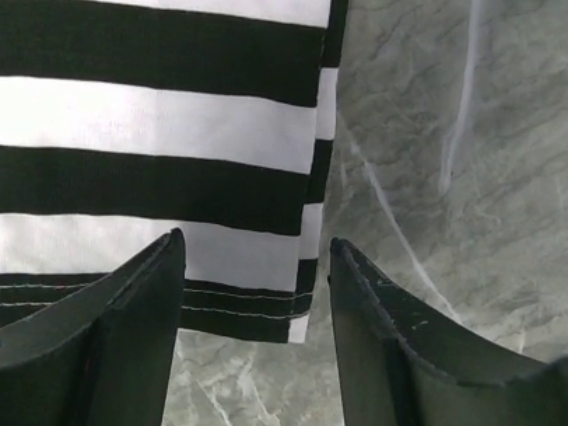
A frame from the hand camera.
(1) Of the spot at 497,111 and the spot at 195,307, which is a longer way from the camera?
Solution: The spot at 195,307
(2) How far are the spot at 497,111 and the spot at 45,387 from each other (inches)?
Solution: 5.0 in
(3) Between the spot at 143,252 and the spot at 45,387, which is at greater depth?
Solution: The spot at 143,252
(4) Tell me: the spot at 67,346 or the spot at 100,238, which is nearer the camera?
Solution: The spot at 67,346
(5) please estimate depth for the spot at 144,83
[inches]
Solution: 5.2 in
(6) How long would a straight line from the spot at 195,307 to the spot at 100,238 be (inches)?
Solution: 1.4 in
